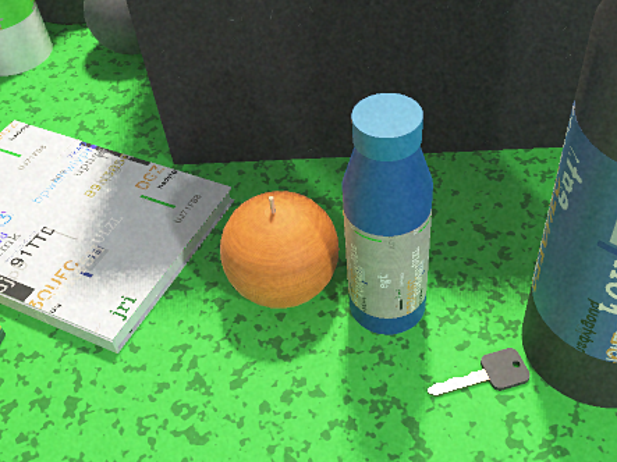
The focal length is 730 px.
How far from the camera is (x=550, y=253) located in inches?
12.53

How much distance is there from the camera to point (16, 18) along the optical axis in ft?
1.839

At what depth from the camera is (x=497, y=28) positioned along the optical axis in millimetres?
415

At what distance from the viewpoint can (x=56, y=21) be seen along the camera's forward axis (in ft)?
2.060

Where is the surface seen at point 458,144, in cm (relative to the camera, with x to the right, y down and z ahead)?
(9.9, -5.7, 48.0)

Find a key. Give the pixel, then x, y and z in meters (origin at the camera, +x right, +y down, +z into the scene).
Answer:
[490,372], at (0.092, 0.071, 0.369)

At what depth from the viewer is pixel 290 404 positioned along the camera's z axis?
37.0 centimetres

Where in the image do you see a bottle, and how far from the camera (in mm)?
(387, 214), 324 mm

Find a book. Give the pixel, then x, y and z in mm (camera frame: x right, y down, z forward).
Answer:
[61, 231], at (-150, 0, 447)

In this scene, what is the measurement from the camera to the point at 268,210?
0.379 m

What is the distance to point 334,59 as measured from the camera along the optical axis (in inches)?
17.04

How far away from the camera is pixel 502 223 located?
43.9 centimetres
